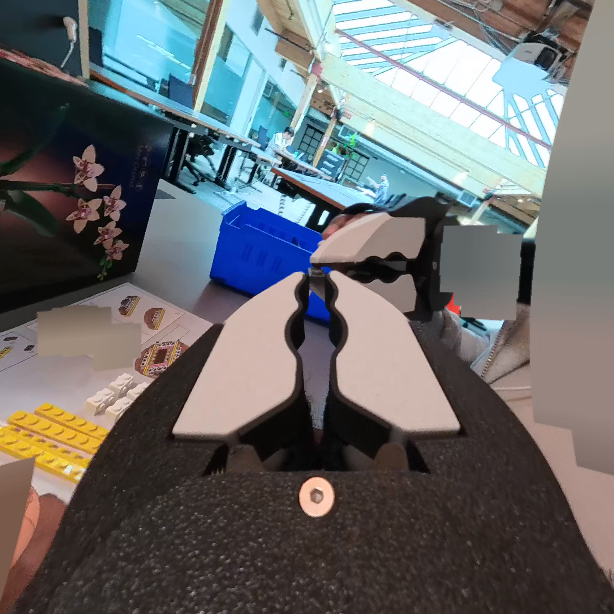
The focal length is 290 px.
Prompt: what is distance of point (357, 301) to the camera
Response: Approx. 10.4 centimetres

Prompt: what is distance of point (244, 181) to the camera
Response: Approx. 475.8 centimetres

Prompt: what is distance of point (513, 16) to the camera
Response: Approx. 289.6 centimetres

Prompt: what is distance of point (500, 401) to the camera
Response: Approx. 6.9 centimetres

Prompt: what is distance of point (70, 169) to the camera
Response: Approx. 23.8 centimetres

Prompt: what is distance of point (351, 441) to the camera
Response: Approx. 7.5 centimetres

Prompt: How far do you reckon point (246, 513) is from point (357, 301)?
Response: Approx. 7.1 centimetres

